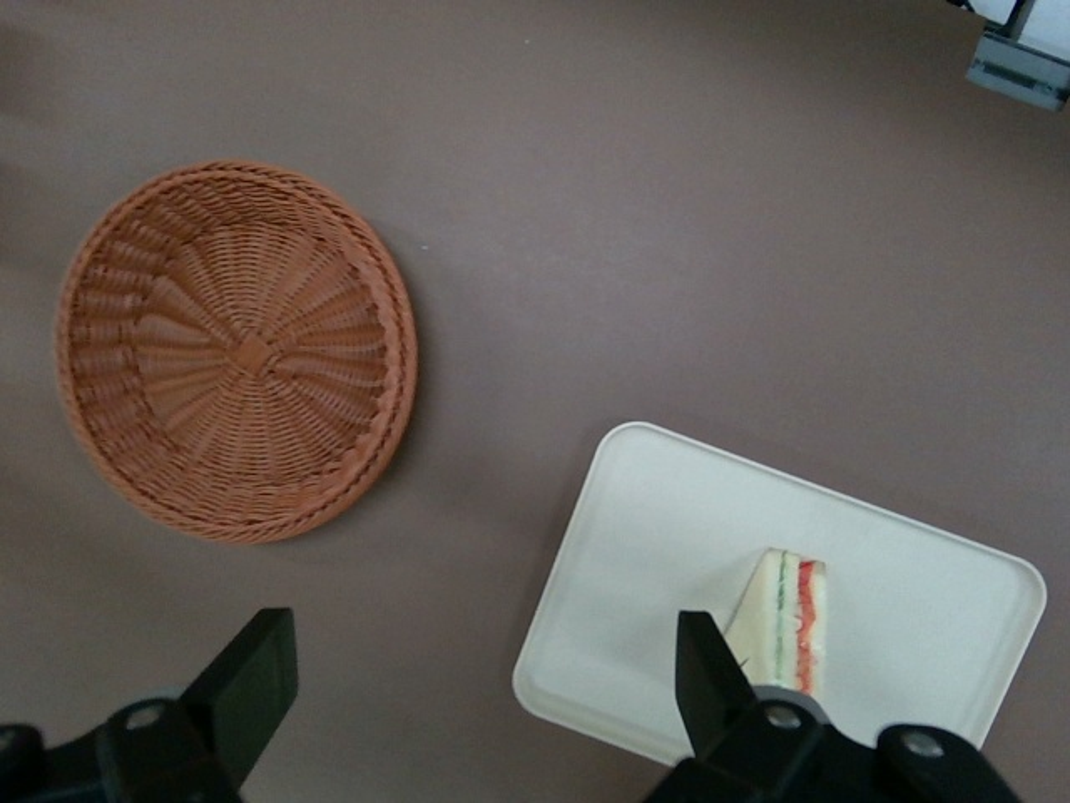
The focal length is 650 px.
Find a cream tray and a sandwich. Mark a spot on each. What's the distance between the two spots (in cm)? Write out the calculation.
Cream tray: at (636, 552), depth ~ 53.6 cm
Sandwich: at (779, 614), depth ~ 50.3 cm
Offset across the image ~ 11.5 cm
Depth offset = 53.6 - 50.3 = 3.3 cm
Total distance = sqrt(offset across the image**2 + depth offset**2) = sqrt(11.5**2 + 3.3**2) = 12.0 cm
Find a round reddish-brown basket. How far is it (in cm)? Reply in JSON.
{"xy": [233, 393], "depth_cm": 54.1}
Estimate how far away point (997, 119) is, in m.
0.49
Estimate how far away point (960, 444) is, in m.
0.51
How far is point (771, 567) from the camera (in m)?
0.53
